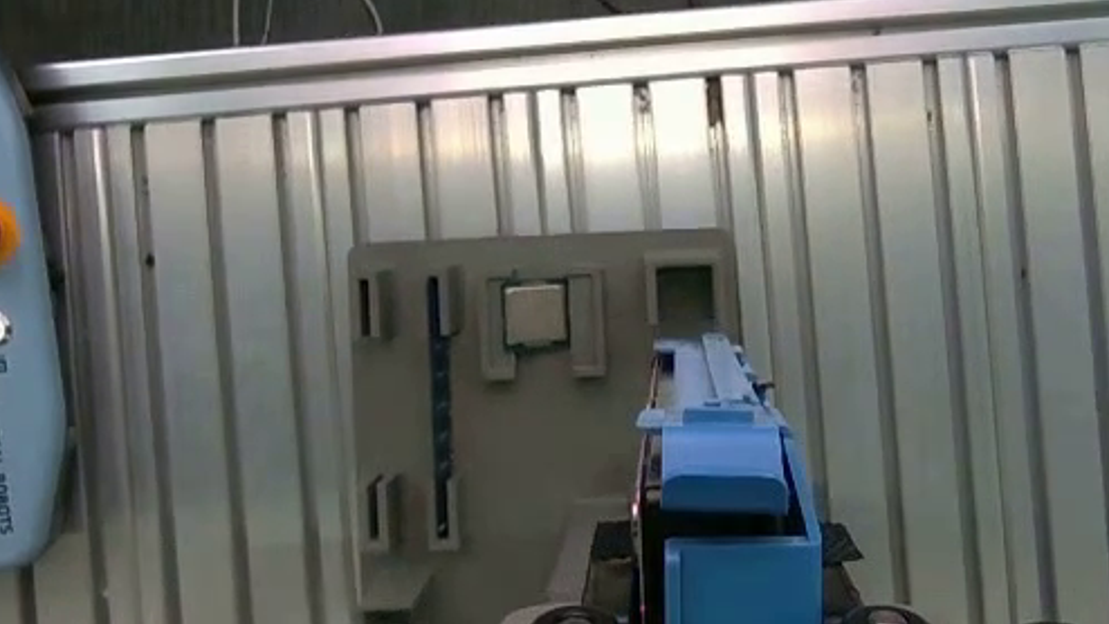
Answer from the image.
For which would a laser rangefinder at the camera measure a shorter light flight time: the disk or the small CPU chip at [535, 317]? The disk
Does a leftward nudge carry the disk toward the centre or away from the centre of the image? Toward the centre
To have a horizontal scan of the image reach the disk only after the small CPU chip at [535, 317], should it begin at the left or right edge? Left
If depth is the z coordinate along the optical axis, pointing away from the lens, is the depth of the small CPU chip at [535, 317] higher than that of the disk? Yes
